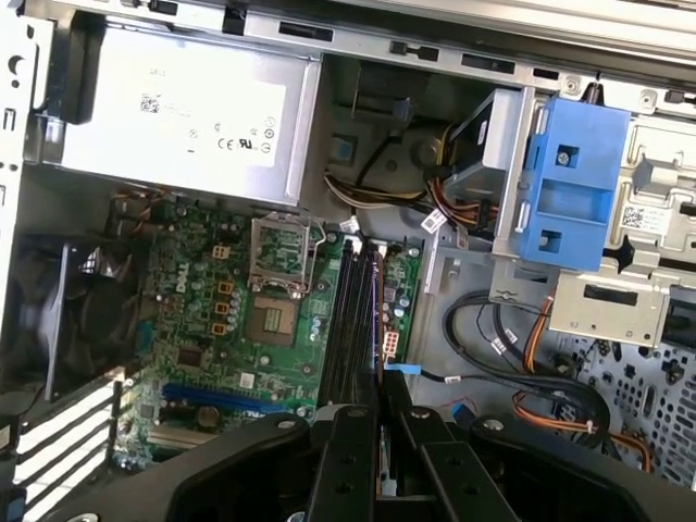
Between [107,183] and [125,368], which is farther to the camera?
[125,368]

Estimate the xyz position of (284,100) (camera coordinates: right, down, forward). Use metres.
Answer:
(-0.034, -0.087, 0.224)

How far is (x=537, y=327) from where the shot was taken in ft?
1.073

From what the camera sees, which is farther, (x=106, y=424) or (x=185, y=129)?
(x=106, y=424)

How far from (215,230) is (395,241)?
6.12 inches

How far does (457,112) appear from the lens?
1.000ft

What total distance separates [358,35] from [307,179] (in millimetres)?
79

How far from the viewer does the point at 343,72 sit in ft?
0.811

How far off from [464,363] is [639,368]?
0.447 ft

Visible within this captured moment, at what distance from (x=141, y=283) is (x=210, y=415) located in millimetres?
135

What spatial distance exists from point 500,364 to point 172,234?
0.314 metres

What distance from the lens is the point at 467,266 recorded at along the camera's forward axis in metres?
0.384

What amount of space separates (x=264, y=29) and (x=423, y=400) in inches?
12.57

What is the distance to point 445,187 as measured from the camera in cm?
32.3

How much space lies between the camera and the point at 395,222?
38.0 cm

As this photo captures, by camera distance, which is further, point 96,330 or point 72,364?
point 96,330

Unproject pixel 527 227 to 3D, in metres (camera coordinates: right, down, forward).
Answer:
(0.092, -0.020, 0.220)

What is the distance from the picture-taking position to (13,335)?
231mm

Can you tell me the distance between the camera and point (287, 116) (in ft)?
0.738

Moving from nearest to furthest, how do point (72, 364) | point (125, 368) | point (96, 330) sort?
1. point (72, 364)
2. point (96, 330)
3. point (125, 368)

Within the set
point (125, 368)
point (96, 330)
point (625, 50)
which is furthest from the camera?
point (125, 368)

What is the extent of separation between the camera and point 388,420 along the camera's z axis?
13.1cm

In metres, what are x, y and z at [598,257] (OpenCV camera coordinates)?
(0.127, -0.005, 0.217)
